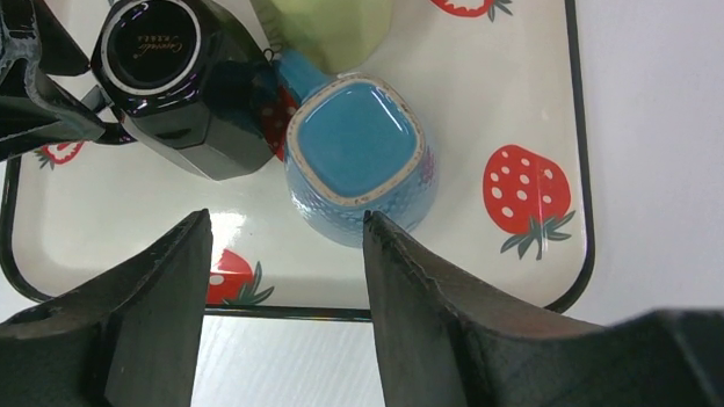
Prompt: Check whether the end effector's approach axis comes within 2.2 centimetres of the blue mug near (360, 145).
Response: nope

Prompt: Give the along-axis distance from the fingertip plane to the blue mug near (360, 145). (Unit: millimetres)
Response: It's 51 millimetres.

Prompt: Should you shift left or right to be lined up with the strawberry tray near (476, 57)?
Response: The strawberry tray near (476, 57)? right.

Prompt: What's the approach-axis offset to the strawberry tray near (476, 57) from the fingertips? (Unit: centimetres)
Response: 16.0 centimetres in the pointing direction.

